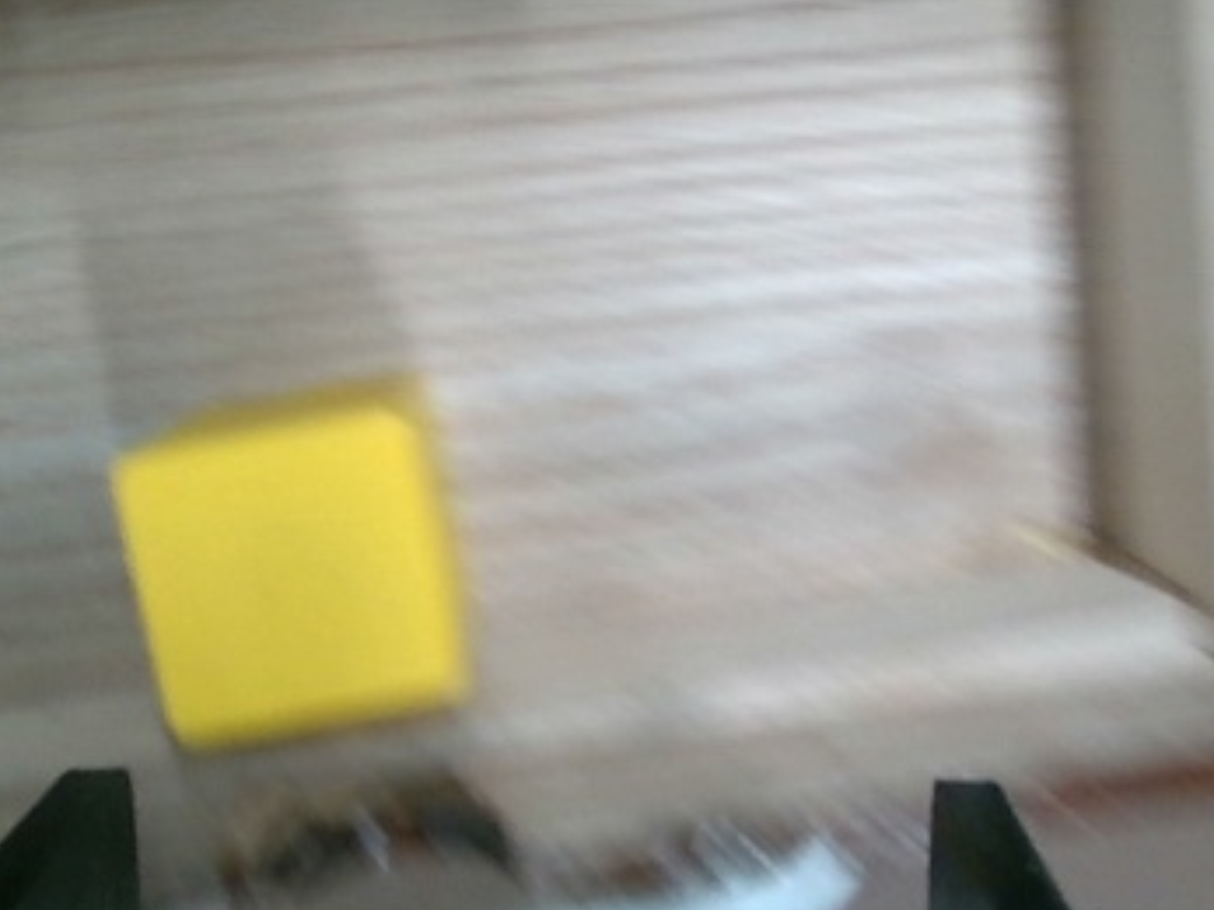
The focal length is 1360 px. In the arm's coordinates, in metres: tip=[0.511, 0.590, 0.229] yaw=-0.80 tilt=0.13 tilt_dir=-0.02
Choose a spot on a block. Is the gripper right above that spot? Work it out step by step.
Block: at (288, 540)
Spot straight below the gripper: (525, 581)
Gap right in the picture ≈ -0.042 m
Gap up in the picture ≈ 0.020 m
Picture right, in the arm's axes = (cos(yaw), sin(yaw)) = (cos(-0.80), sin(-0.80)) = (0.697, -0.717)
Picture up, in the arm's axes = (-sin(yaw), cos(yaw)) = (0.717, 0.697)
Move = gap right × picture right + gap up × picture up = -0.042 × (0.697, -0.717) + 0.020 × (0.717, 0.697) = (-0.015, 0.044) m
New position = tip + move = (0.511, 0.590) + (-0.015, 0.044) = (0.496, 0.634) m
Length of the move = √((-0.015)² + 0.044²) = 0.046 m
Lined up (within 0.02 m)? 0.046 ≥ 0.02, so no
